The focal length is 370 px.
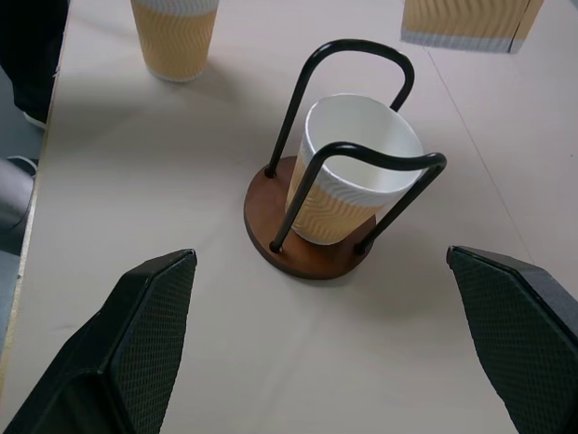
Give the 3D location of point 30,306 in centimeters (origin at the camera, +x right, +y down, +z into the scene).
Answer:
(-15.4, 5.4, 21.4)

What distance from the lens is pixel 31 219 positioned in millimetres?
235

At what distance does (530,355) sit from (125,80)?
333 mm

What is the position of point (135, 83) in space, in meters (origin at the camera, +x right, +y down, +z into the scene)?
(-0.131, -0.114, 0.309)

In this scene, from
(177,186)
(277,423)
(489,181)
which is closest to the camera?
(277,423)

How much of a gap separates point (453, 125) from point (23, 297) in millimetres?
406

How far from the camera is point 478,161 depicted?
1.234ft

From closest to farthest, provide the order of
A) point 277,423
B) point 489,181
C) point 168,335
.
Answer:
1. point 168,335
2. point 277,423
3. point 489,181

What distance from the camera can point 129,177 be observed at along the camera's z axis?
0.269 m

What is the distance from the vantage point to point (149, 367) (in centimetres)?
6.9

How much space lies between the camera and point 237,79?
34.3cm

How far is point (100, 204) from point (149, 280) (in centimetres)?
20.7

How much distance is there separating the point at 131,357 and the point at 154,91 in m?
0.294

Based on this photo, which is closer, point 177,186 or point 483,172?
point 177,186

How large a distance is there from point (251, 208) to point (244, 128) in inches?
3.56

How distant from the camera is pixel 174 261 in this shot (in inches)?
3.53

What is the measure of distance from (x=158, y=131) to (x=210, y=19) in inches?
3.76

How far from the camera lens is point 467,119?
1.323ft

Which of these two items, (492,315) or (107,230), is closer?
(492,315)

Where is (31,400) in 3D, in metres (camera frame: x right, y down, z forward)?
(-0.038, 0.027, 0.053)

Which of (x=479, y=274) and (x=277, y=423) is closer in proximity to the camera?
(x=479, y=274)

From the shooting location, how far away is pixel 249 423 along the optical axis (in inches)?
8.44

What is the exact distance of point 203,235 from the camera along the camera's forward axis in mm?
266
